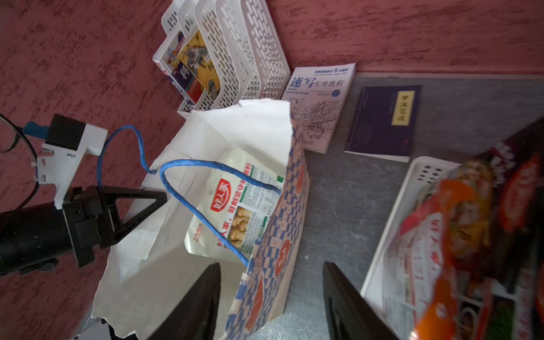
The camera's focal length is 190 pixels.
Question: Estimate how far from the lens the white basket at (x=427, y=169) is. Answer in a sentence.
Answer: From the viewpoint of this photo, the white basket at (x=427, y=169) is 33.0 cm away.

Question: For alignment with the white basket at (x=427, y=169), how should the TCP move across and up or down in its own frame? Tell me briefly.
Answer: Shift 27.3 cm to the right and 6.3 cm down.

